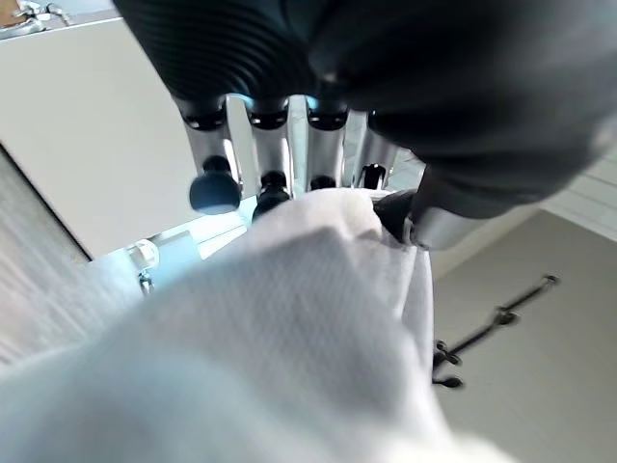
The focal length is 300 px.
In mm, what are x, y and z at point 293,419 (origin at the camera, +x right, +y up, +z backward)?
(-5, -42, -74)

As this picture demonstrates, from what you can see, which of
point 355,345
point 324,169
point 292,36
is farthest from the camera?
point 324,169

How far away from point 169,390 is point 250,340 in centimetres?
2.1

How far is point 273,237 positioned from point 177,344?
1.50 inches

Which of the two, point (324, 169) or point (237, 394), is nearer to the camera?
point (237, 394)

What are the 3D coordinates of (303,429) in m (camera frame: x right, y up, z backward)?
(-0.003, -0.044, -0.073)

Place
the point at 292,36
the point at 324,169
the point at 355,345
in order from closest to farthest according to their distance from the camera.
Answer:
1. the point at 292,36
2. the point at 355,345
3. the point at 324,169

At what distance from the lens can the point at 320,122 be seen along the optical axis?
0.363ft

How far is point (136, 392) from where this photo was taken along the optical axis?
6.8cm

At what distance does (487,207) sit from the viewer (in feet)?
0.243

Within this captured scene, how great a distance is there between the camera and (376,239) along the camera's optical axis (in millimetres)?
99

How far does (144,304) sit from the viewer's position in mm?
79

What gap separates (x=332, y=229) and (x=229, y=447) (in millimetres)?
63

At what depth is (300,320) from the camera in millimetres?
84

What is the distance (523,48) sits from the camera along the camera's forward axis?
0.043 metres

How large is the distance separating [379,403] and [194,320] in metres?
0.053

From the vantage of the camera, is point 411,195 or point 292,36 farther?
point 411,195

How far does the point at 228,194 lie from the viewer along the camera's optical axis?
0.115m

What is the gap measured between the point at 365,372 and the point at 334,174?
8.1cm

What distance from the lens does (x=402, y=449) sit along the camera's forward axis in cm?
7.8

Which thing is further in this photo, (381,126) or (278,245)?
(278,245)

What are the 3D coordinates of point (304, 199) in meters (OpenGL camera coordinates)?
(-0.004, 0.016, -0.099)

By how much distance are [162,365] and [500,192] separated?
8.7cm
